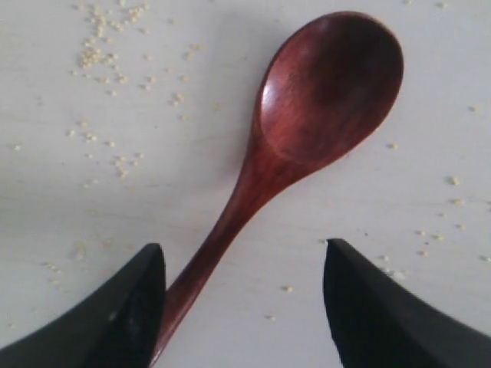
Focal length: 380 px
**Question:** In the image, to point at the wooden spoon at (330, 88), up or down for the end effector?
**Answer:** Up

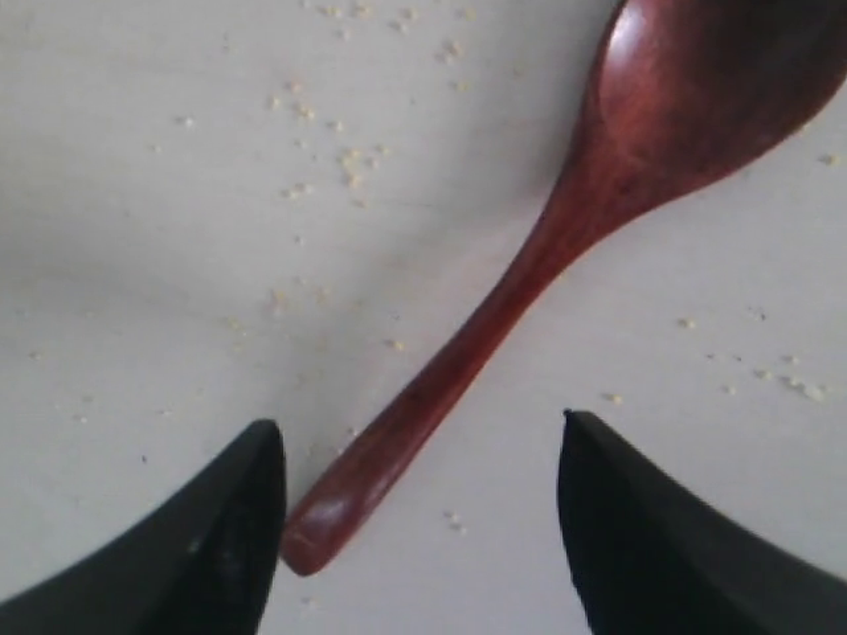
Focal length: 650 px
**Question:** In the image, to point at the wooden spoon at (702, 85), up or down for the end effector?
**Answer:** Up

